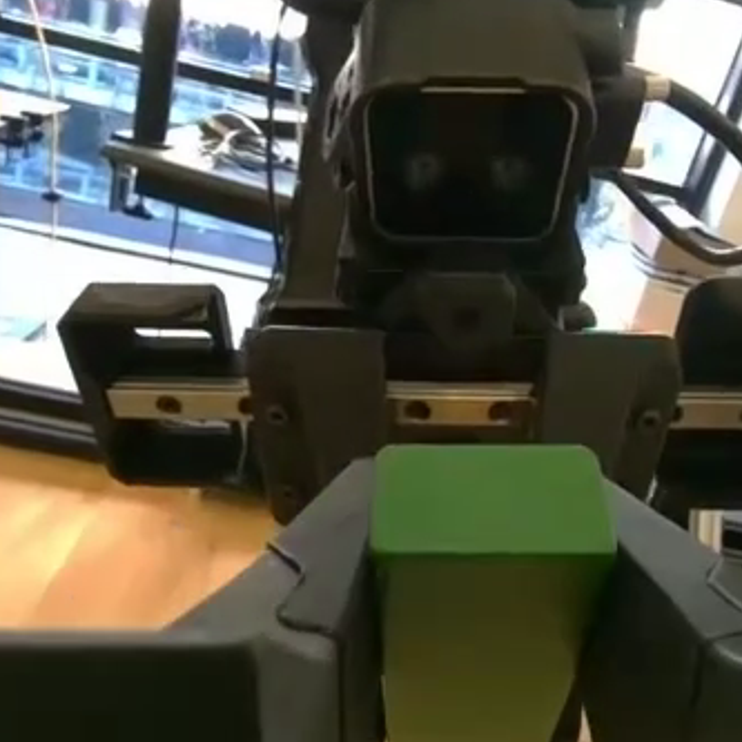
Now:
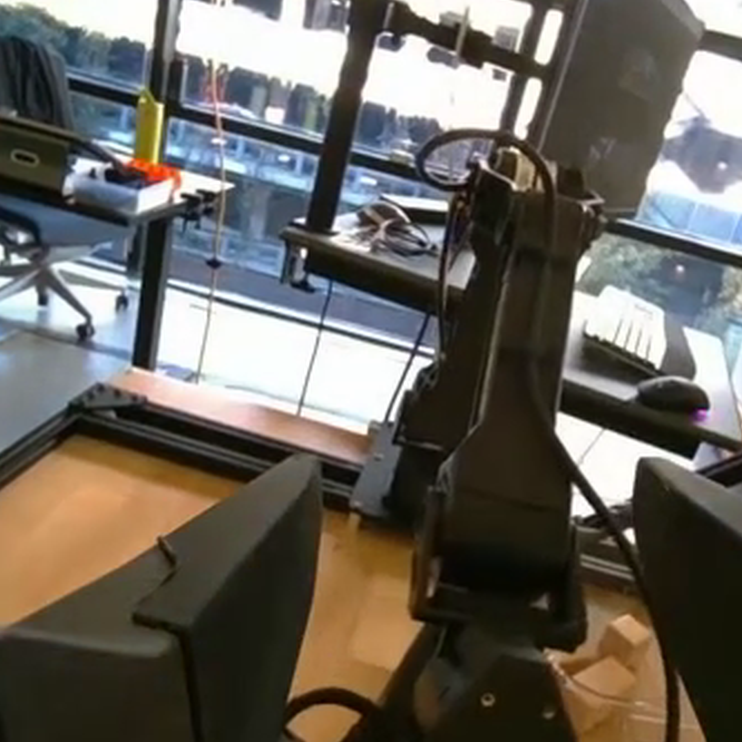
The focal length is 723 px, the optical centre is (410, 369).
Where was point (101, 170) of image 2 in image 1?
out of view
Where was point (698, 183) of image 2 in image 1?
hidden
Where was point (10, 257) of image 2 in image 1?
out of view
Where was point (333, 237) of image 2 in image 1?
[165, 151]
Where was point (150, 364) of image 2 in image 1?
out of view
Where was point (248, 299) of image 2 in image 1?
[94, 236]
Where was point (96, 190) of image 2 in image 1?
out of view
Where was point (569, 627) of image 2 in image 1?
moved
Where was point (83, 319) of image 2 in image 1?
out of view
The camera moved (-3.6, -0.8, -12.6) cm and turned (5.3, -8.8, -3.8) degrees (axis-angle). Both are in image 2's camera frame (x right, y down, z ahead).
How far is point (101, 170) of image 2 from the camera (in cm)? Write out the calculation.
Same point in image 1: out of view, so can't triangulate
Depth ≈ 202.2 cm
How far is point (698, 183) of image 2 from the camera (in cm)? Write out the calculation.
Same point in image 1: hidden, so can't triangulate
Depth ≈ 333.2 cm
